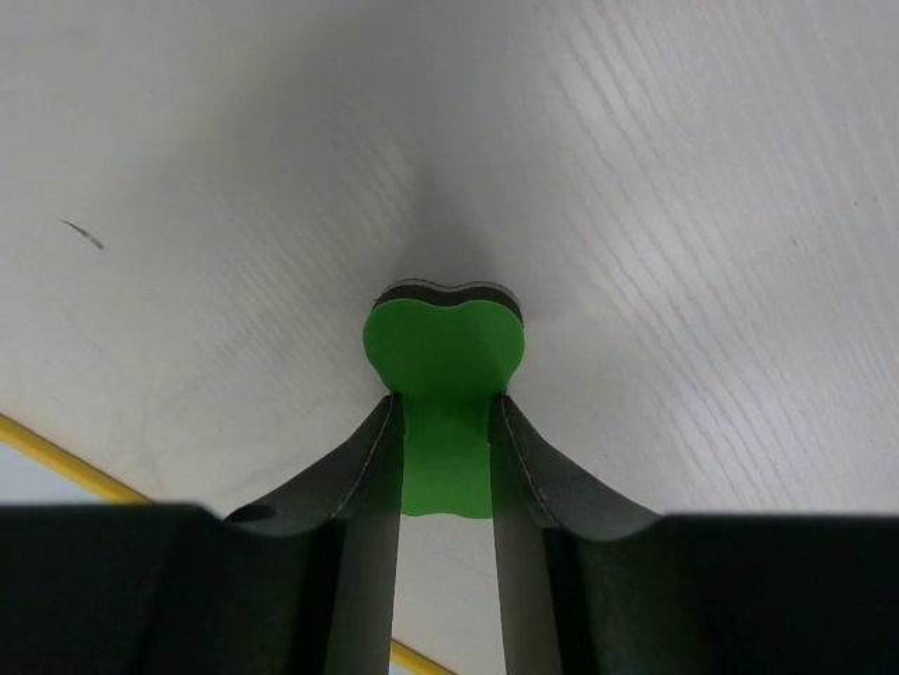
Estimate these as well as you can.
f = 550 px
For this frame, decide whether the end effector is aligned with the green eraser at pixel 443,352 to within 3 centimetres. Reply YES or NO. YES.
